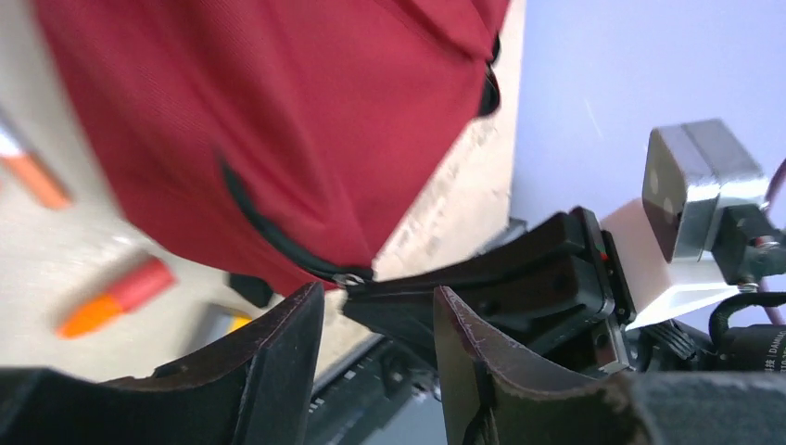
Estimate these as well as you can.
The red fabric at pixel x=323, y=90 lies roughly 13.7 cm from the fingertips.
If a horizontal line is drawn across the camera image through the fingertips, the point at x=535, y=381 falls below it.
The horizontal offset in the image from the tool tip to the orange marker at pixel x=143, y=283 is 14.1 cm left.
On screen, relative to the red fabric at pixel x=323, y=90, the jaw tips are lower.
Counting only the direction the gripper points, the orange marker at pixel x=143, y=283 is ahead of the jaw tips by 4.8 cm.
